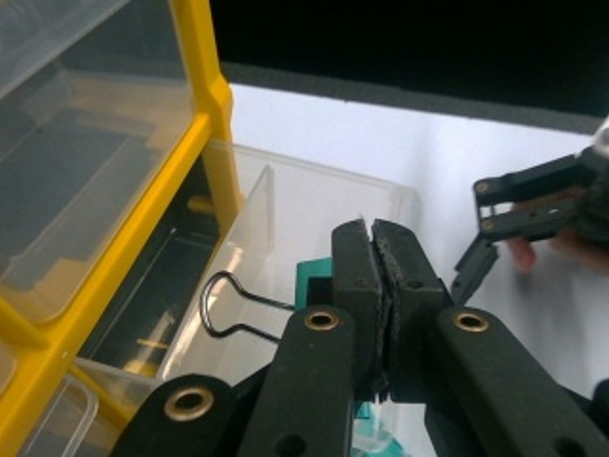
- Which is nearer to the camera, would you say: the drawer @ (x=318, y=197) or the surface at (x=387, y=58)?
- the drawer @ (x=318, y=197)
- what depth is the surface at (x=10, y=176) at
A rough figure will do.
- 10 cm
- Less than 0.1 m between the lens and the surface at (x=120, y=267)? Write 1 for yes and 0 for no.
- 0
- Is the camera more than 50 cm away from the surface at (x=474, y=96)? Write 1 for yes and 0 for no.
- 1
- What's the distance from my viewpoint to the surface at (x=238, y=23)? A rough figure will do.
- 126 cm
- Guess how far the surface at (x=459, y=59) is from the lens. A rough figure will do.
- 113 cm
